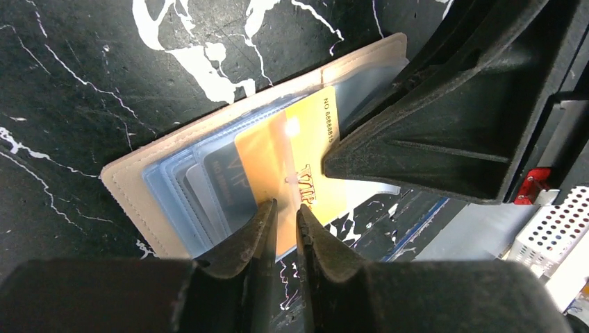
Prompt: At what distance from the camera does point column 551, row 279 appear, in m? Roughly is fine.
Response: 0.61

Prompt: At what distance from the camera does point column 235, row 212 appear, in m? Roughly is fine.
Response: 0.14

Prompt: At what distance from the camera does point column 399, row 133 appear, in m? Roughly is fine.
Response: 0.13

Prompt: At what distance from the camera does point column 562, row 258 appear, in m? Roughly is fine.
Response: 0.57

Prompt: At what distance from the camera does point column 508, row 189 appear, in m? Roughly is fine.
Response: 0.13

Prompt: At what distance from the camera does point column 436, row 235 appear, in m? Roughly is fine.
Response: 0.35

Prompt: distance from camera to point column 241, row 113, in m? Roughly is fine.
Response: 0.13

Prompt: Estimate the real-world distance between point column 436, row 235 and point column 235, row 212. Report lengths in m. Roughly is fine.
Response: 0.29

